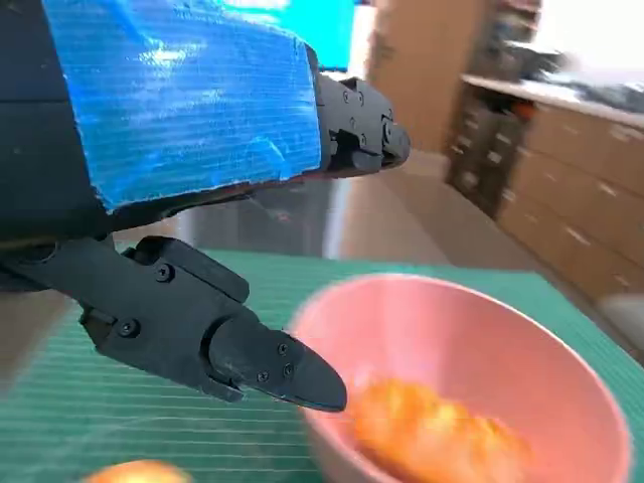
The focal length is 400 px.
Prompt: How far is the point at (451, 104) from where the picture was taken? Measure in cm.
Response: 291.8 centimeters.

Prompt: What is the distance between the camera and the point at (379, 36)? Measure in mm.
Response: 2679 millimeters.

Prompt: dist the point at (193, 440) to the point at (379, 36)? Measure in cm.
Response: 290.6 centimeters.

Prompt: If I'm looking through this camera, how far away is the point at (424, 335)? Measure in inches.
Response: 12.6 inches.

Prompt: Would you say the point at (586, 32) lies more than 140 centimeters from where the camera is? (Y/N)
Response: Y.

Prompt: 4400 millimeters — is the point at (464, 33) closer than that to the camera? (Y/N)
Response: Y.

